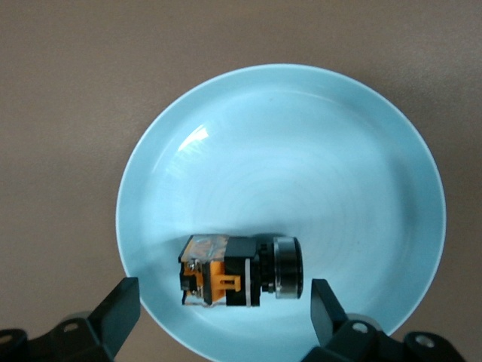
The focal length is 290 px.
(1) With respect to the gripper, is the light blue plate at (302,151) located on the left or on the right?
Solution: Hmm, right.
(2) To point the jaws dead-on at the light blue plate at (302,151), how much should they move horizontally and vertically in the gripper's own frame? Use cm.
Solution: The gripper should go 4.4 cm right and 8.0 cm up.
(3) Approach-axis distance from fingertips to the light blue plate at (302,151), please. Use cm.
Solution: I'd say 1.2 cm.
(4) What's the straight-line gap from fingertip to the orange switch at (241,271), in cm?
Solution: It's 2.2 cm.
